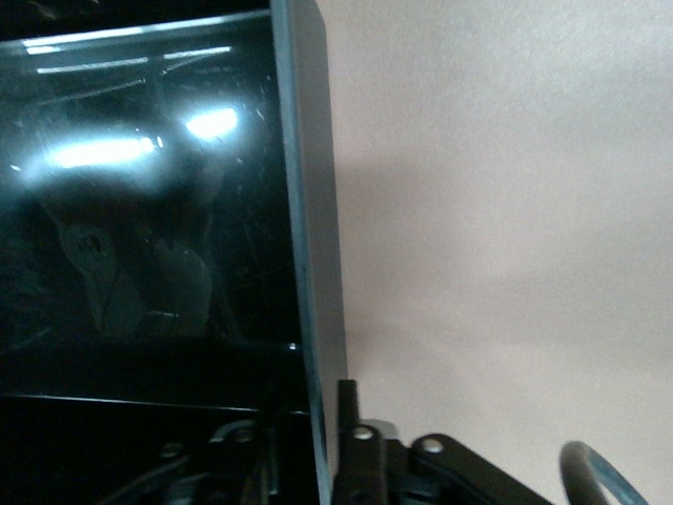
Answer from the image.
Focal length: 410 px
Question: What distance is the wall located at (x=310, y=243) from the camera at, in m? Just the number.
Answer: 0.11

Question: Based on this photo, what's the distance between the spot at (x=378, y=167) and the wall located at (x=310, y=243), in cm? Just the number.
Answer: 10

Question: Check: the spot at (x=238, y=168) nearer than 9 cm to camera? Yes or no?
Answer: No

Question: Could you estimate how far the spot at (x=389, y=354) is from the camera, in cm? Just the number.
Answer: 22

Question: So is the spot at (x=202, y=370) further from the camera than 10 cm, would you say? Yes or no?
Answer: Yes

